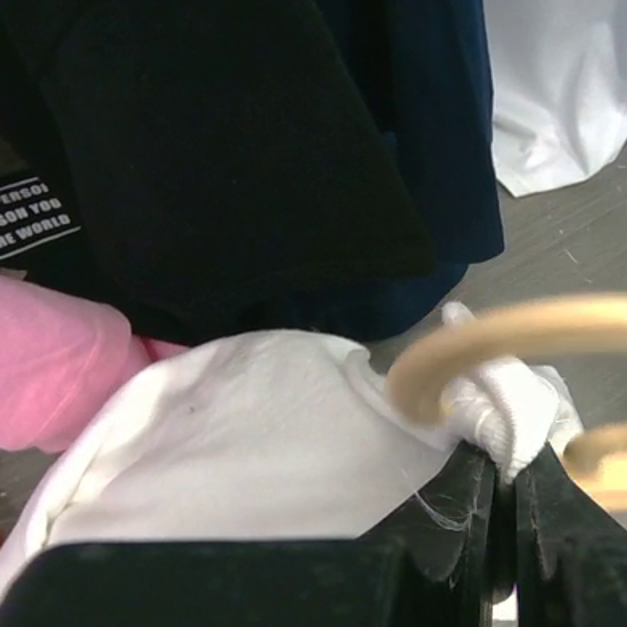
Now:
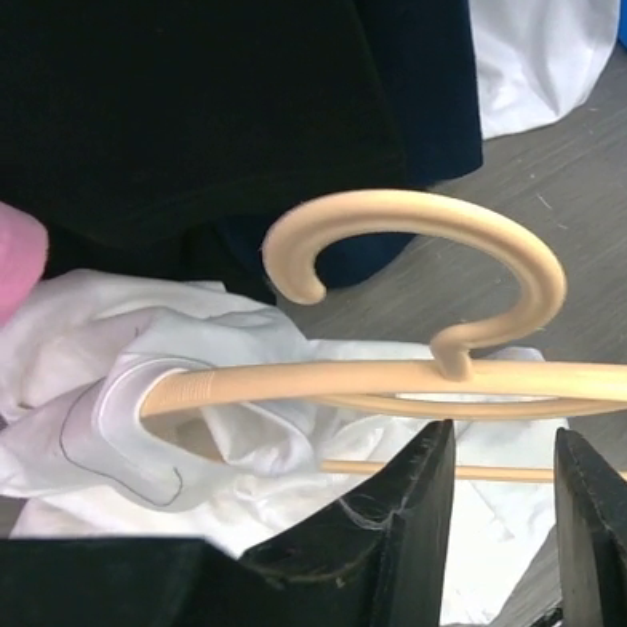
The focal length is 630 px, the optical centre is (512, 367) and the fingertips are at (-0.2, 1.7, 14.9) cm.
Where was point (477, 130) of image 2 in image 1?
[497, 217]
